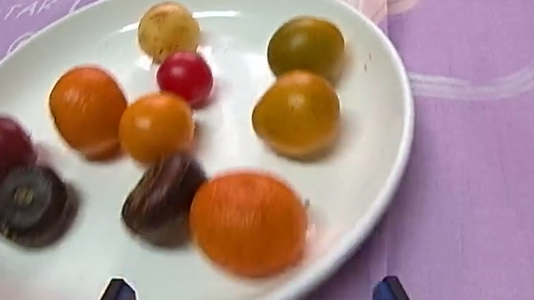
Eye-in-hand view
To back away from the white plate located at x=35, y=296, should the gripper move toward the right or left side of the image? Right.
If you crop this photo from the bottom edge upward, is the smoother orange located at x=155, y=127 the last of the two to be cut away, compared with the dark wrinkled fruit located at x=155, y=209? Yes.
Which half of the frame is the worse place to drop a tool that must not touch the part of the white plate located at x=35, y=296, right or left? Left.
